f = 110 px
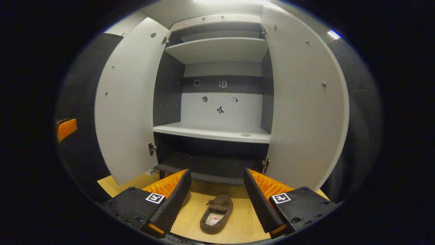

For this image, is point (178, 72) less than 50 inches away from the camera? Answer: yes
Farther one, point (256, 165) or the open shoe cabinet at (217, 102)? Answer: the open shoe cabinet at (217, 102)
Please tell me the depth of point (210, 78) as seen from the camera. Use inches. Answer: roughly 24.6 inches
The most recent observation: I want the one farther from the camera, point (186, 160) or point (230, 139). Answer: point (186, 160)
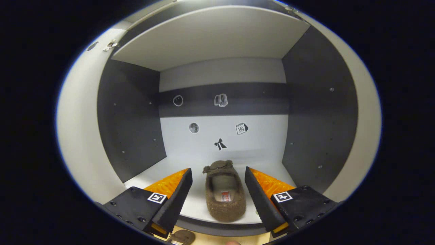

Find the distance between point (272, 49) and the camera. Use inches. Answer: roughly 9.1 inches
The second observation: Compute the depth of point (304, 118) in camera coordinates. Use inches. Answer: roughly 8.2 inches
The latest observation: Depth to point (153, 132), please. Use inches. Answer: roughly 15.2 inches
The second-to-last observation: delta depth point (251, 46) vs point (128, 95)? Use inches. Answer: roughly 4.4 inches
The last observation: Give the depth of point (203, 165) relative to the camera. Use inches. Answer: roughly 15.6 inches
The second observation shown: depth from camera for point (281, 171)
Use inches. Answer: roughly 11.5 inches
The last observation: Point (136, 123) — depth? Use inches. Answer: roughly 11.5 inches
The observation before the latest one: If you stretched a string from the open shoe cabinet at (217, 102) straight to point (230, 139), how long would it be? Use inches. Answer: roughly 14.4 inches
